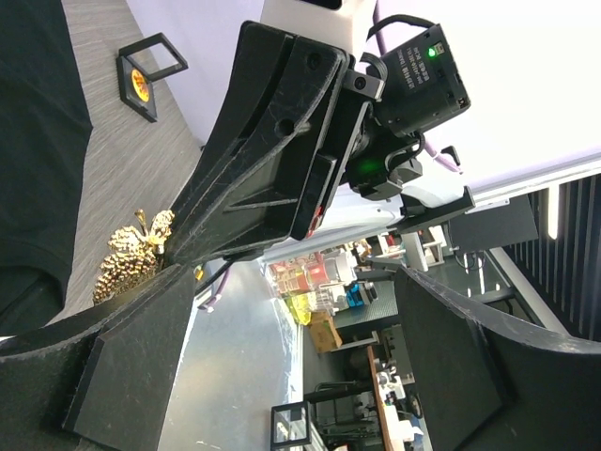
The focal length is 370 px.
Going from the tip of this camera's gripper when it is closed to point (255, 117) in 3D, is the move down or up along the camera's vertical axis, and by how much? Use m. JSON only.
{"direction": "up", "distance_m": 0.070}

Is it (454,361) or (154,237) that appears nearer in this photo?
(454,361)

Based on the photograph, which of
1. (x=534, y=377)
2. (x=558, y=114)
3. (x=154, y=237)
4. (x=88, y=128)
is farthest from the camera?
(x=558, y=114)

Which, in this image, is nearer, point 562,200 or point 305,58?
point 305,58

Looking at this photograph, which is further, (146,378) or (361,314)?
(361,314)

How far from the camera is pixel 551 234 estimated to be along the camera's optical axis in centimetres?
381.9

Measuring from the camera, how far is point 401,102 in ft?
0.789

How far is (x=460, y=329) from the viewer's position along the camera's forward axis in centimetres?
9.1

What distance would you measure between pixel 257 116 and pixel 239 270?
0.574 meters

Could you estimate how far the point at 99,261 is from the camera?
363 mm

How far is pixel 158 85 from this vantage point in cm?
60.4

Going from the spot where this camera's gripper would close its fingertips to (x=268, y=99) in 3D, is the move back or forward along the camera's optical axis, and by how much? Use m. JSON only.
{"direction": "forward", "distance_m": 0.028}

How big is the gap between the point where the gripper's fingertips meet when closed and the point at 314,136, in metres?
0.075

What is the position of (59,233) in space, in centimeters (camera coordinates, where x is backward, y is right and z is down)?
(-31.5, -20.9, 0.5)

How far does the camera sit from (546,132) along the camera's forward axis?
741mm

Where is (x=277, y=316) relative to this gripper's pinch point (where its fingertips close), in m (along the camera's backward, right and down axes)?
(-0.722, -0.053, 0.191)

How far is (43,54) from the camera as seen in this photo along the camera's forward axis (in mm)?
361

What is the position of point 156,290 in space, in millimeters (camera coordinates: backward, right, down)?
(-113, -45, 19)

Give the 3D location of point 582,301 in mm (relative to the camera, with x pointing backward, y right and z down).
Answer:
(-3538, 2731, 715)

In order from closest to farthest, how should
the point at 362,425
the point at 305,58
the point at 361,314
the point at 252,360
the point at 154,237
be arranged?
the point at 154,237, the point at 305,58, the point at 252,360, the point at 362,425, the point at 361,314

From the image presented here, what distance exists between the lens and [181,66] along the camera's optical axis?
0.543m

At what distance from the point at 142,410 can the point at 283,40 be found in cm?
16.0

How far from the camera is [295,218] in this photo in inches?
8.11

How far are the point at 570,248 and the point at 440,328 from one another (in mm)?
4325

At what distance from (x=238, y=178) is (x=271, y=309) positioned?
72.0 centimetres

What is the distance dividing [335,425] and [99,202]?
11.945 feet

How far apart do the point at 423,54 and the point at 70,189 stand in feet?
1.058
